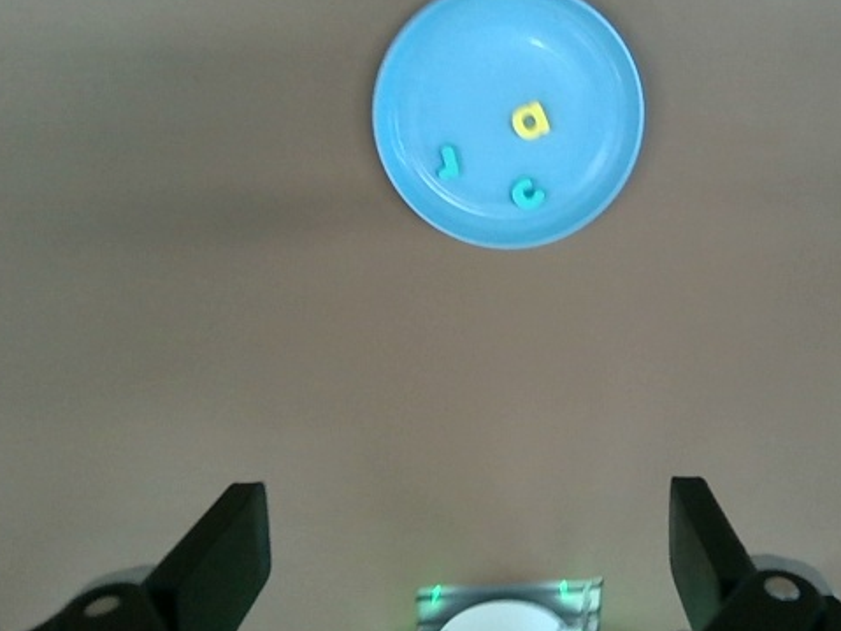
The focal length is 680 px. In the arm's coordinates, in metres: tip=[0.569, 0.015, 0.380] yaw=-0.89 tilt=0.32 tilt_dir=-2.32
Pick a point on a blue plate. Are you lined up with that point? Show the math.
Blue plate: pixel (474, 72)
Spot straight below the gripper: (477, 123)
Error right in the picture ≈ -0.001 m
Error up in the picture ≈ 0.038 m
Picture right, in the arm's axes = (cos(yaw), sin(yaw)) = (cos(-0.89), sin(-0.89)) = (0.629, -0.777)
Picture up, in the arm's axes = (-sin(yaw), cos(yaw)) = (0.777, 0.629)
Move = error right × picture right + error up × picture up = -0.001 × (0.629, -0.777) + 0.038 × (0.777, 0.629) = (0.029, 0.025) m
Goal = tip + move = (0.569, 0.015) + (0.029, 0.025) = (0.598, 0.040) m
Distance to move = √(0.029² + 0.025²) = 0.038 m
Lined up (within 0.02 m)? 0.038 ≥ 0.02, so no
